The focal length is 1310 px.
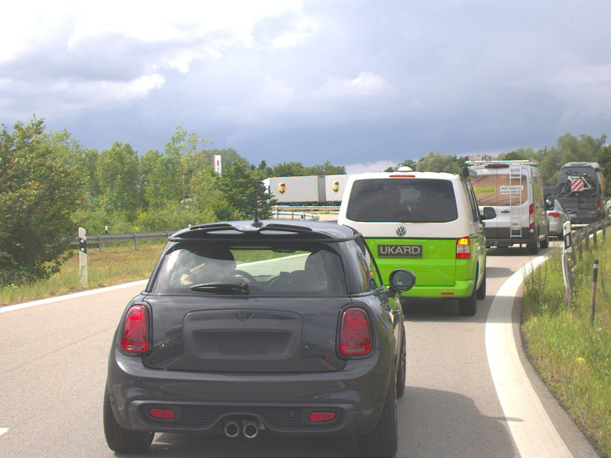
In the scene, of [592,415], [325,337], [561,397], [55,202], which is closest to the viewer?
[325,337]

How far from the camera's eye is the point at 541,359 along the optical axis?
43.0 ft

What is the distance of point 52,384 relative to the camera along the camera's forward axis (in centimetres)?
1106

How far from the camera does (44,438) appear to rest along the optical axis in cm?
848

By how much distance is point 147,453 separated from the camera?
7.69m

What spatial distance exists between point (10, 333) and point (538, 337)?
6.18m

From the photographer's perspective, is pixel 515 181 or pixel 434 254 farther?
pixel 515 181

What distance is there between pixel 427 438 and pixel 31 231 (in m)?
25.7

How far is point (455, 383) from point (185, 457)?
398 cm

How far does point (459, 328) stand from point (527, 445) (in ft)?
25.6

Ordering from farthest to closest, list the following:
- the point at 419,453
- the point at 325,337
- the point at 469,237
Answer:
1. the point at 469,237
2. the point at 419,453
3. the point at 325,337

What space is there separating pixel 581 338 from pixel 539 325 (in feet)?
8.76

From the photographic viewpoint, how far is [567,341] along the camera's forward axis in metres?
13.3

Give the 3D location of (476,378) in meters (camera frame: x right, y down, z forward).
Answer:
(1.50, 1.30, 11.52)

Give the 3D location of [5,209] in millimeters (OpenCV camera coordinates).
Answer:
(-6928, -447, 30145)

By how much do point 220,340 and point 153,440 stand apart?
26.4 inches

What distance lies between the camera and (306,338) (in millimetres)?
7369

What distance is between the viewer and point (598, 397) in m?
10.3

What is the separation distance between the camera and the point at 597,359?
41.4 ft

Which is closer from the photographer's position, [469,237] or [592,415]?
[592,415]

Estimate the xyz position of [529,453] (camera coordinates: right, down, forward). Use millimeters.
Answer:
(1372, 1363, 8013)

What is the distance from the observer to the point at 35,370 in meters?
12.0

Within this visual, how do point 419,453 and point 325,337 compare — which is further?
point 419,453
